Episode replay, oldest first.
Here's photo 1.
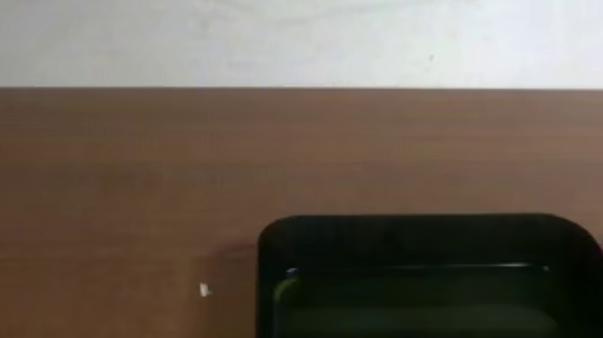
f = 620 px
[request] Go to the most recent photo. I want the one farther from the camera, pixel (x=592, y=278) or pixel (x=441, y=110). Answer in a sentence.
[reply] Pixel (x=441, y=110) is the more distant one.
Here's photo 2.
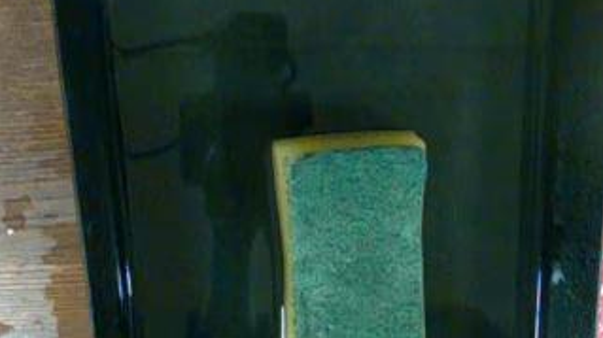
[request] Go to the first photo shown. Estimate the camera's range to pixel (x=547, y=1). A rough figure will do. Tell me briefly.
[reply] Roughly 59 centimetres from the viewpoint.
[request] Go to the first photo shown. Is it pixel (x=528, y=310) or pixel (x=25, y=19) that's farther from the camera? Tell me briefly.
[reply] Farther: pixel (x=25, y=19)
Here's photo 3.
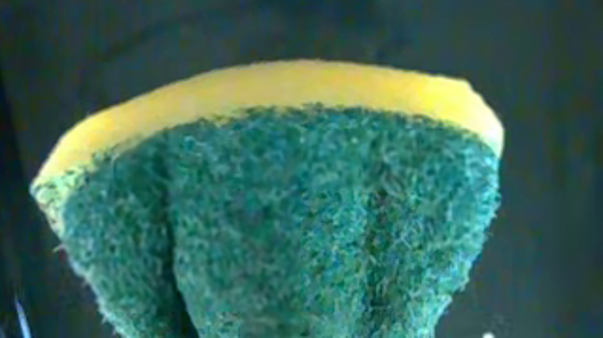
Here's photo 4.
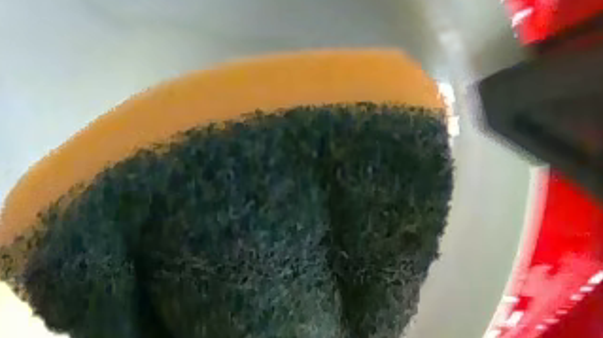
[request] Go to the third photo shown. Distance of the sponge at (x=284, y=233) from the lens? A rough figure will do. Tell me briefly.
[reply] About 8 centimetres.
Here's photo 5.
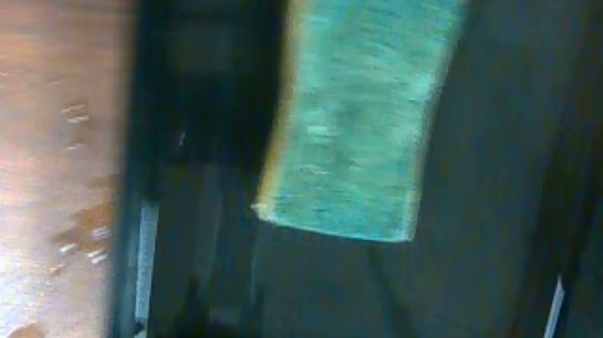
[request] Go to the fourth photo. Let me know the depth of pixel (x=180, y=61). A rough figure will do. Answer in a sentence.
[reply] The depth is 14 centimetres.
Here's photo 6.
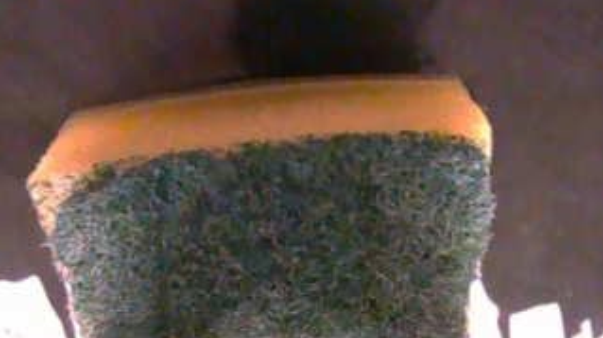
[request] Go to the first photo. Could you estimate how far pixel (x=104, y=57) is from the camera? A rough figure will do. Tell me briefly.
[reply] Approximately 61 centimetres.
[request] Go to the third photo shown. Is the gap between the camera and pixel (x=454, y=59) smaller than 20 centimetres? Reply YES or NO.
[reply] YES
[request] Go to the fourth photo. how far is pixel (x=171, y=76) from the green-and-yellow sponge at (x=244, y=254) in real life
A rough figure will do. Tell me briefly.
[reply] Close to 8 centimetres.
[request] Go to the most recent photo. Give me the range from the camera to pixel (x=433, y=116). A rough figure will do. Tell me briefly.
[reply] 7 centimetres, roughly.
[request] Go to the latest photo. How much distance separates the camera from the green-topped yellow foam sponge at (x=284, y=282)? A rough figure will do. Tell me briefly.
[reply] 7 centimetres.
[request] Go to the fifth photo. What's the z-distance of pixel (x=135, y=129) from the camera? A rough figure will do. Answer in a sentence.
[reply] The depth is 23 centimetres.
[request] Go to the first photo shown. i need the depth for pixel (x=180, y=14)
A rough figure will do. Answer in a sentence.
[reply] It's roughly 59 centimetres from the lens.
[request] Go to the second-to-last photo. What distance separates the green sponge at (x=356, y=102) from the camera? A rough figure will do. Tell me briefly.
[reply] Maybe 22 centimetres.
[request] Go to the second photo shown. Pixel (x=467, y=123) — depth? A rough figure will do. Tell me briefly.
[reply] Close to 25 centimetres.
